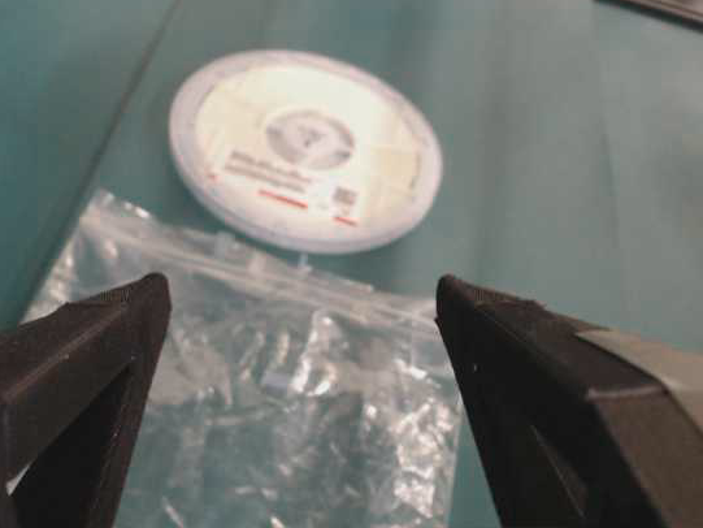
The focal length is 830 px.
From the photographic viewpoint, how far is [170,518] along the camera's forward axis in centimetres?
36.0

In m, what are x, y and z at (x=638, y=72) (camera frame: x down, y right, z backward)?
(-0.155, 0.232, -0.670)

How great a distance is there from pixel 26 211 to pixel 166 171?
3.28 inches

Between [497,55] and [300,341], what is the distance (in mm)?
319

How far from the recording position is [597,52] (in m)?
0.67

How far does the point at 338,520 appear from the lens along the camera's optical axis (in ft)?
1.24

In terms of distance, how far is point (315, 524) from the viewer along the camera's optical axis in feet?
1.23

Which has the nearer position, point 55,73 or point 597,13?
point 55,73

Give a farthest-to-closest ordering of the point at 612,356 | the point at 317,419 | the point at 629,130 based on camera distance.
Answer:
1. the point at 629,130
2. the point at 317,419
3. the point at 612,356

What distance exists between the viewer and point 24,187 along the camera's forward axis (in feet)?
1.49

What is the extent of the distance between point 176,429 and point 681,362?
0.32 meters

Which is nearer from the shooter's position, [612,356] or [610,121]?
[612,356]

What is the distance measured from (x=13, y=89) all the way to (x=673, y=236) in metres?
0.43

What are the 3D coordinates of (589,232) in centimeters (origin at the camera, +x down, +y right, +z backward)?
(-2.1, 15.4, -53.8)

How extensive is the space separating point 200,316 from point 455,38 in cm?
33.3

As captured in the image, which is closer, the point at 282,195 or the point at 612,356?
the point at 612,356

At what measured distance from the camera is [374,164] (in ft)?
1.72

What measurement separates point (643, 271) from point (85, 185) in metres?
0.35

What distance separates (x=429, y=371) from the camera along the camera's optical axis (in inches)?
17.32

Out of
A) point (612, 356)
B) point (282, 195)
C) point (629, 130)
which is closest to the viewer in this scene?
point (612, 356)

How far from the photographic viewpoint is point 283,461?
0.39 metres

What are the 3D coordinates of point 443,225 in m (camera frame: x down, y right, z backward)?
(-0.024, 0.057, -0.512)

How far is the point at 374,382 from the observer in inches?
16.83
